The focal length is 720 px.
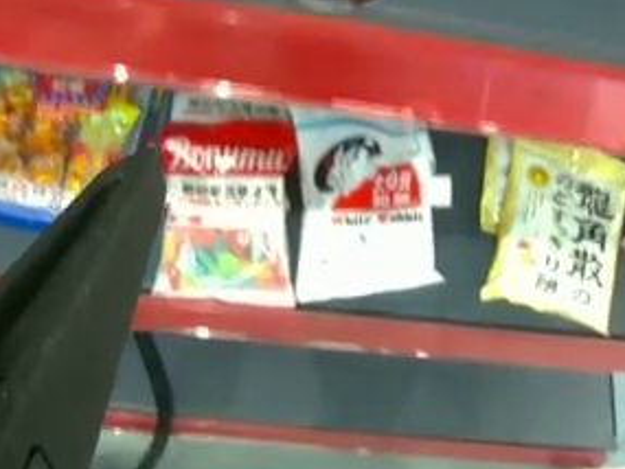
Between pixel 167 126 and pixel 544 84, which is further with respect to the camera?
pixel 167 126

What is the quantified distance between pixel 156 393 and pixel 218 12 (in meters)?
0.79

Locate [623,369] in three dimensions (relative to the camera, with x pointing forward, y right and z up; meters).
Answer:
(0.715, 0.318, -0.138)

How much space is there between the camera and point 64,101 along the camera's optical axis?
0.68 metres

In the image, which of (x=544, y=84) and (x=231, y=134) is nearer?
(x=544, y=84)

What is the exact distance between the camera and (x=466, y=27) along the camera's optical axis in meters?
0.29

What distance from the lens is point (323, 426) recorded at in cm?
102.0

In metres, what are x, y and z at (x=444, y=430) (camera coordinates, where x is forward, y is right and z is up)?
(1.024, 0.189, -0.278)

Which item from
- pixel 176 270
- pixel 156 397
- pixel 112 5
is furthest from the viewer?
pixel 156 397

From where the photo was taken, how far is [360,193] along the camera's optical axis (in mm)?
670

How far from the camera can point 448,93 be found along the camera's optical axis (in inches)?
11.98

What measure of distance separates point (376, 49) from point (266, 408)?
802 mm

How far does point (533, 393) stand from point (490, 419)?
3.06 inches

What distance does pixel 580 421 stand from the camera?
1036 millimetres

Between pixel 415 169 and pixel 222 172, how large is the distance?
0.18 m

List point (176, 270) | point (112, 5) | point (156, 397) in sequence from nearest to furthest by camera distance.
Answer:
1. point (112, 5)
2. point (176, 270)
3. point (156, 397)

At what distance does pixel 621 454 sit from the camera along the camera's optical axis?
1103 millimetres

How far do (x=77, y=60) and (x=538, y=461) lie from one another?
974 millimetres

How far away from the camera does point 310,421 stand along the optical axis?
3.348ft

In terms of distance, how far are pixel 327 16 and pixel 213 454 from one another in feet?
2.96

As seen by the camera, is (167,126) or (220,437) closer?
(167,126)

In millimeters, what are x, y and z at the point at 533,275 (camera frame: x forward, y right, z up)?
(675, 212, -40)

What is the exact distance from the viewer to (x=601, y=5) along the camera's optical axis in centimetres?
30.7
